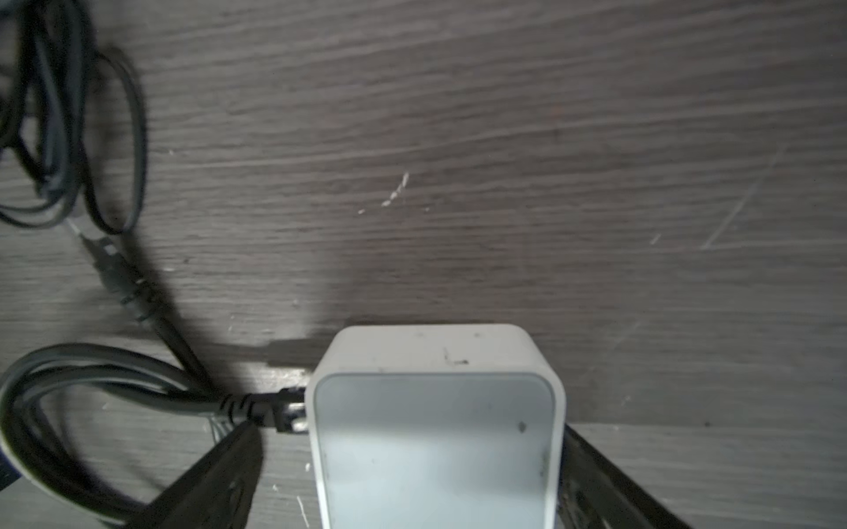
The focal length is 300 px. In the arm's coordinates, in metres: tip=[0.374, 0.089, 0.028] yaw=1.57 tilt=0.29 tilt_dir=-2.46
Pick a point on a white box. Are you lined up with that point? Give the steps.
White box: pixel (432, 441)
Going straight down, the gripper lands at: (402, 436)
Gap right in the image ≈ 0.011 m
Gap up in the image ≈ 0.011 m
Image right, in the arm's axes = (cos(yaw), sin(yaw)) = (cos(1.57), sin(1.57)) = (0.001, 1.000)
Image up, in the arm's axes = (-sin(yaw), cos(yaw)) = (-1.000, 0.001)
Move = gap right · image right + gap up · image up = 0.011 · (0.001, 1.000) + 0.011 · (-1.000, 0.001) = (-0.011, 0.011) m
Goal = tip + move = (0.374, 0.089) + (-0.011, 0.011) = (0.363, 0.100) m
Length of the move = √((-0.011)² + 0.011²) = 0.016 m
Lined up (within 0.02 m)? 0.016 < 0.02, so yes
